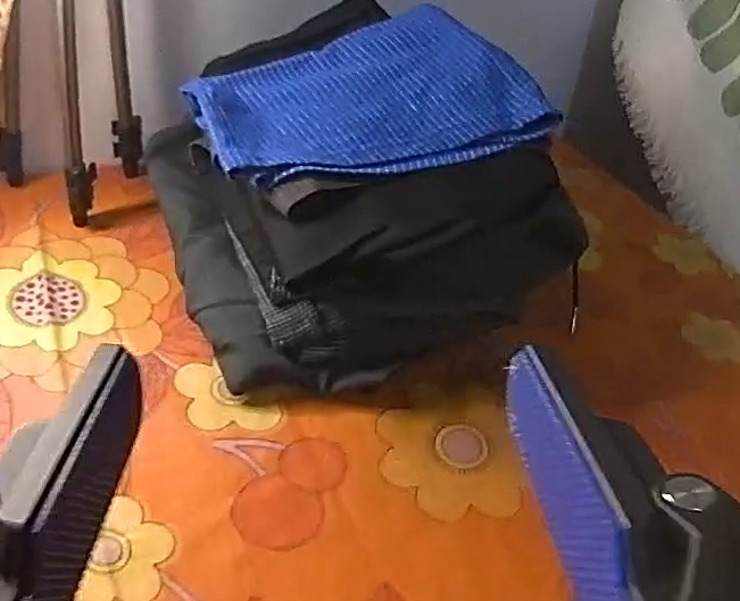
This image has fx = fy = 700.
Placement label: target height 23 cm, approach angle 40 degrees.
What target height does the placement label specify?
The placement label specifies a target height of 23 cm.
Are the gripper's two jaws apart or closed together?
The two jaws are apart, with nothing held between them.
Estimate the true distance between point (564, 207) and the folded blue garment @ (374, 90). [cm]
Close to 15.1 centimeters.
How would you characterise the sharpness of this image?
Somewhat soft, with limited fine detail.
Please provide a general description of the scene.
A stack of dark fabric items with a folded blue cloth on top rests on an orange surface decorated with flowers and cherries. Two gripper jaws extend into the foreground from either side. Dark legs resembling those of a tripod stand at the upper left, and a pale, fringed textile with green leaf shapes is visible at the upper right.
